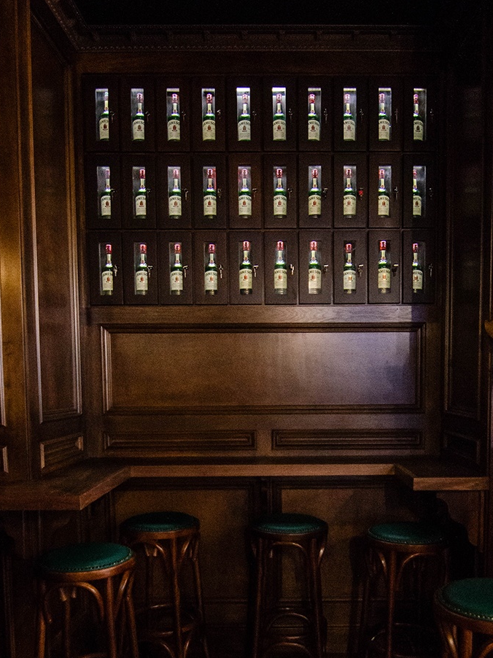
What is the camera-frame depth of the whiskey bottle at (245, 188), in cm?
338.7
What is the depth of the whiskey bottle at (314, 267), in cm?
338.1
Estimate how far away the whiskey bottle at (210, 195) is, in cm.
338.9
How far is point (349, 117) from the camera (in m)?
3.377
